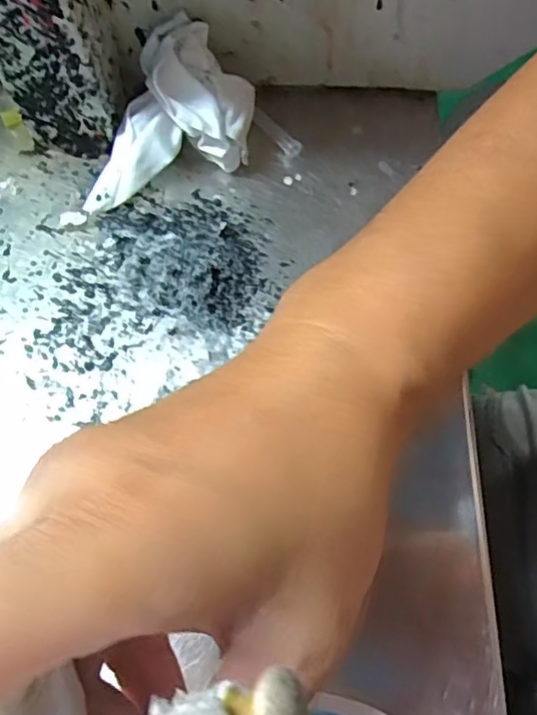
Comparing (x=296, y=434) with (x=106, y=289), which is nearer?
(x=296, y=434)

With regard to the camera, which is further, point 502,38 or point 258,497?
point 502,38

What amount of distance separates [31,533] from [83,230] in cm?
19.0

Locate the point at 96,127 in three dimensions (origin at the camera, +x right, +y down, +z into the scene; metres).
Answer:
(-0.077, -0.103, 0.268)

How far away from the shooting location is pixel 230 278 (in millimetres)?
253

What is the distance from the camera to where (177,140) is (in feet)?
0.867

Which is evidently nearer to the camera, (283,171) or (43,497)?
(43,497)

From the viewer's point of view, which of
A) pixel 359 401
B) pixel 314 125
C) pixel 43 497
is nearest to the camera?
pixel 43 497

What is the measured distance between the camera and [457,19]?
0.256 m

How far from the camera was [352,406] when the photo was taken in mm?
138

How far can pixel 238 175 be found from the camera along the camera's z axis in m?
0.276

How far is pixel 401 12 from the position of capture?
0.254 meters

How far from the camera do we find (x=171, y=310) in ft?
0.809

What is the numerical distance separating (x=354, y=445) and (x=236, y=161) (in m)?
0.178

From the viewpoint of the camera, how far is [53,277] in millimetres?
256

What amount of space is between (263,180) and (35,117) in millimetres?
103

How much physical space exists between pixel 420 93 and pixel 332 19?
60 mm

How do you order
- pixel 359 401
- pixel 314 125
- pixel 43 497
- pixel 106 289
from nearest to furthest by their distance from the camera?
pixel 43 497, pixel 359 401, pixel 106 289, pixel 314 125

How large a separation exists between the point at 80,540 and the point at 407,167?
236 millimetres

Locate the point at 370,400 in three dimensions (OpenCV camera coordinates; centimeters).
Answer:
(2.4, 1.0, 14.1)

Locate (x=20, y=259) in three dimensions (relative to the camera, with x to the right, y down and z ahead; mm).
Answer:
(-107, -42, 259)

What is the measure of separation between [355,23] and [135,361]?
175 mm

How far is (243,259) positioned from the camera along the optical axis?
258mm
